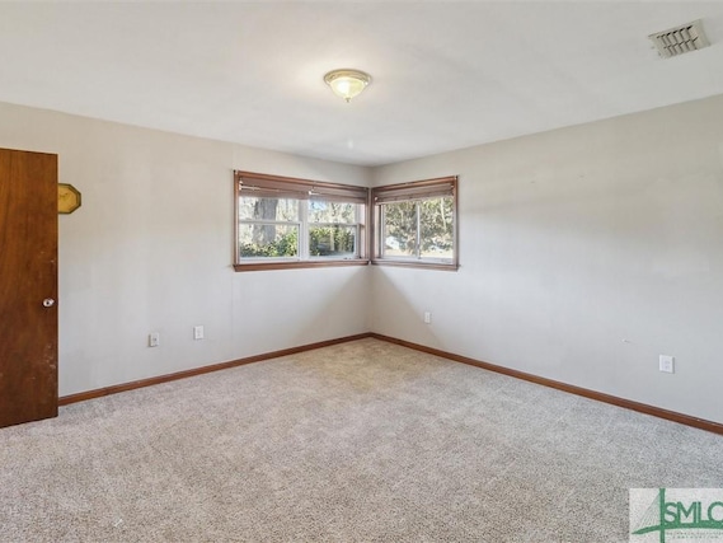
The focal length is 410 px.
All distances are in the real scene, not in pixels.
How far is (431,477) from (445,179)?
3235 mm

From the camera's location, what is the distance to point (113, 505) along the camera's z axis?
2.01m

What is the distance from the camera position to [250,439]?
271 cm

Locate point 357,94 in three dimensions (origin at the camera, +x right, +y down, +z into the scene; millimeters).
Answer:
(-28, -1196, 2783)

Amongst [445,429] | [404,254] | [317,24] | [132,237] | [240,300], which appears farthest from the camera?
[404,254]

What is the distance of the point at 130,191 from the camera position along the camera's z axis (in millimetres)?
3541

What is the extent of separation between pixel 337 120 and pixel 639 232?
2564mm

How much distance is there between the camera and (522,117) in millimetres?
3371

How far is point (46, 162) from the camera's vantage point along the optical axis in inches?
115

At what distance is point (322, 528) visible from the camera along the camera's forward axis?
6.17 ft

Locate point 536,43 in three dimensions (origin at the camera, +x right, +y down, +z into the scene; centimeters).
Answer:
(91, -118, 216)

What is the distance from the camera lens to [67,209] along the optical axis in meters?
3.22

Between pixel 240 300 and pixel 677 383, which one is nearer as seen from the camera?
pixel 677 383

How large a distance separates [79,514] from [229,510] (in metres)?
0.71

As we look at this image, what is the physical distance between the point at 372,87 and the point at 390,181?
2573 millimetres

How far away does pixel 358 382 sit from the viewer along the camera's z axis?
3.86 meters

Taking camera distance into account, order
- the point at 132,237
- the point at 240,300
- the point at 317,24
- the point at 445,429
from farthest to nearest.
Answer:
the point at 240,300 → the point at 132,237 → the point at 445,429 → the point at 317,24

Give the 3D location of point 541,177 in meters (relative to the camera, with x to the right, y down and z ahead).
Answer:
(1.66, -0.87, 3.83)

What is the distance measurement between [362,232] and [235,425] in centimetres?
325

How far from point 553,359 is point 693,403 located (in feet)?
3.34

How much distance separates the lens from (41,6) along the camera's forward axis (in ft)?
5.93

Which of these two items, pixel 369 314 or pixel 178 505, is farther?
pixel 369 314

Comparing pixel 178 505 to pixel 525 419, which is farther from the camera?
pixel 525 419
